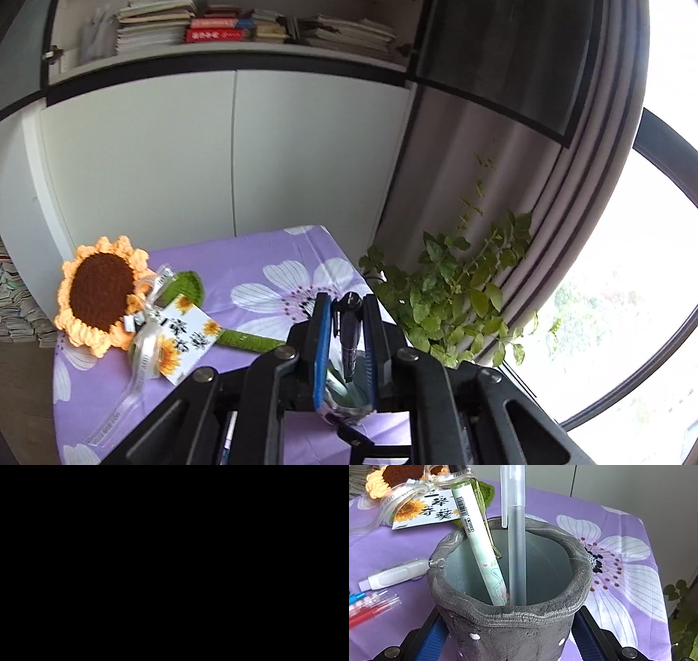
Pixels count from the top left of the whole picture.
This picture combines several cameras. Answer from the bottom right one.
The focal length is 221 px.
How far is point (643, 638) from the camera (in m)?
0.168
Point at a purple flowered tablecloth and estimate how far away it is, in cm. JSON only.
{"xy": [369, 550], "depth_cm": 25.0}
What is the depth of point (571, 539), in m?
0.107
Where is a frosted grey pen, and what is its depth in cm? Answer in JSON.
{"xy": [515, 521], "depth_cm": 10.8}
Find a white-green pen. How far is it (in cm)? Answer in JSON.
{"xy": [479, 539], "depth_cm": 10.3}
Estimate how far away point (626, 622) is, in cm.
18.4
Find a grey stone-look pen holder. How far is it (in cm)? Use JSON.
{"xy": [513, 639], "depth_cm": 7.4}
